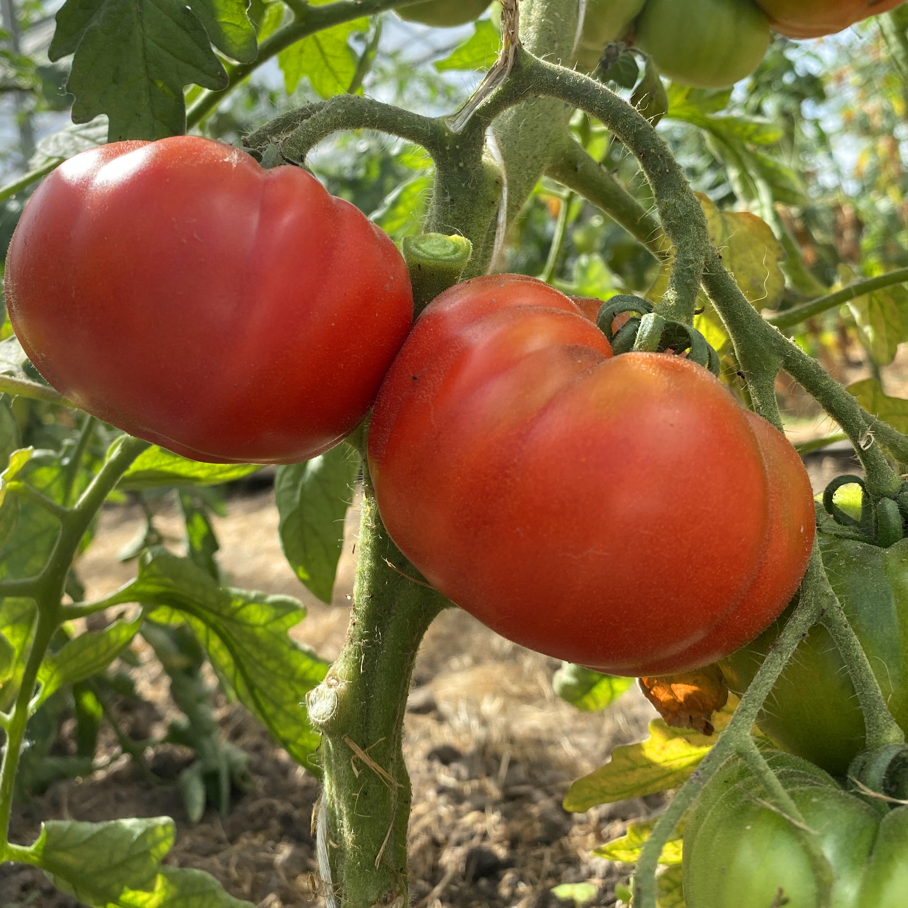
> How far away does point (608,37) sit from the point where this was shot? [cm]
~45.6 centimetres.
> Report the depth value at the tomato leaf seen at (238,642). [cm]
~46.6 centimetres.
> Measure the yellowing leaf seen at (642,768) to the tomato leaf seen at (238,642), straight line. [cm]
~14.1 centimetres.
